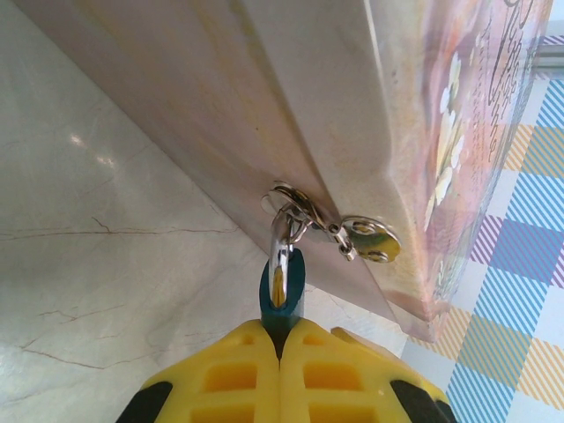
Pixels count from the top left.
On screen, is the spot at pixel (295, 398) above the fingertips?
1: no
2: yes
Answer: 1
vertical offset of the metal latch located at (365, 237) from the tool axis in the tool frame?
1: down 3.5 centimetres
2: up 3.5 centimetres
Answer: 2
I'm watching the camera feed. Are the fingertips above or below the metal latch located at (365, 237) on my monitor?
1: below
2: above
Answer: 1
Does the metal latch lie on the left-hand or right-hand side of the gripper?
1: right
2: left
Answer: 1
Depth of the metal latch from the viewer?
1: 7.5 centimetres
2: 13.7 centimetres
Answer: 1
